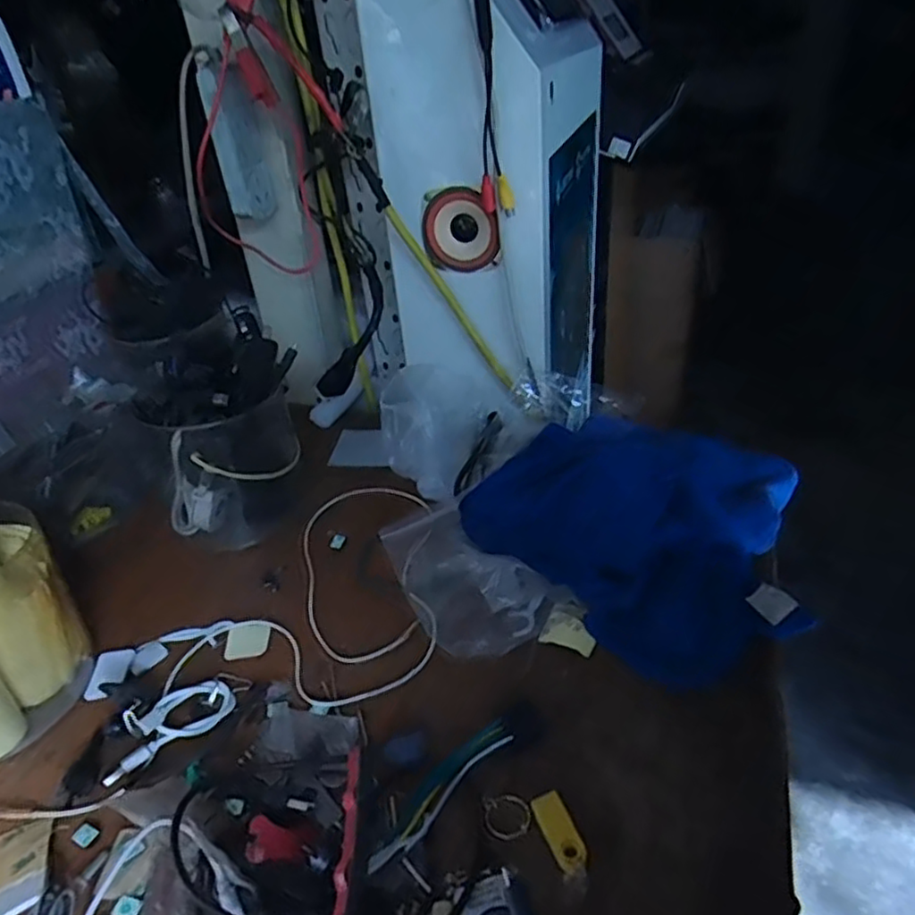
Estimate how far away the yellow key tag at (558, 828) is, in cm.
35.3
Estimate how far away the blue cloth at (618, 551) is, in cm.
52.3
